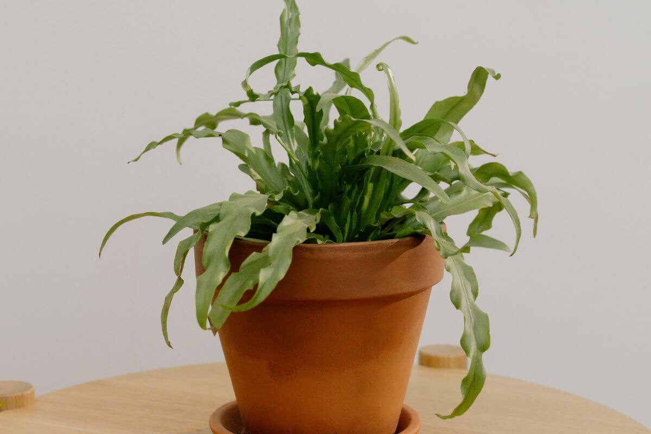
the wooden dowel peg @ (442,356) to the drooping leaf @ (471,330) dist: 11.9 in
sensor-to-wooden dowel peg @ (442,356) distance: 36.6 in
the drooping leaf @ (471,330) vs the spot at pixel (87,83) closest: the drooping leaf @ (471,330)
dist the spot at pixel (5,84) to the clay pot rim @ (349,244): 24.9 in
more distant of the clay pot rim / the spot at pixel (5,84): the spot at pixel (5,84)
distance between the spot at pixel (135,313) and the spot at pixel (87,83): 10.2 in
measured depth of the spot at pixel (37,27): 44.9 in
